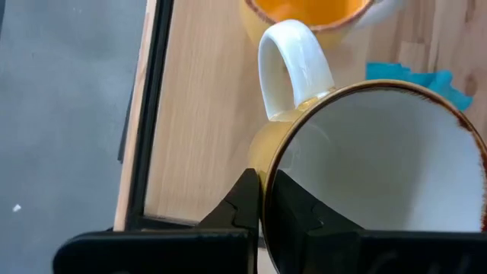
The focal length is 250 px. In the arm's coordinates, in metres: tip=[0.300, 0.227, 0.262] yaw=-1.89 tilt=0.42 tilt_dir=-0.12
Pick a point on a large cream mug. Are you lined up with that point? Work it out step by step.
Large cream mug: at (372, 153)
Going straight down, the gripper lands at: (268, 166)
Error right in the image: about 0.052 m
Error up in the image: about 0.012 m
Image right, in the arm's axes = (cos(yaw), sin(yaw)) = (cos(-1.89), sin(-1.89)) = (-0.314, -0.949)
Image up, in the arm's axes = (-sin(yaw), cos(yaw)) = (0.949, -0.314)
Move = error right * image right + error up * image up = 0.052 * (-0.314, -0.949) + 0.012 * (0.949, -0.314) = (-0.005, -0.053) m
Goal = tip + move = (0.300, 0.227) + (-0.005, -0.053) = (0.295, 0.174) m
Distance to move = sqrt((-0.005)^2 + (-0.053)^2) = 0.053 m
Lined up (within 0.02 m)? 0.053 >= 0.02, so no
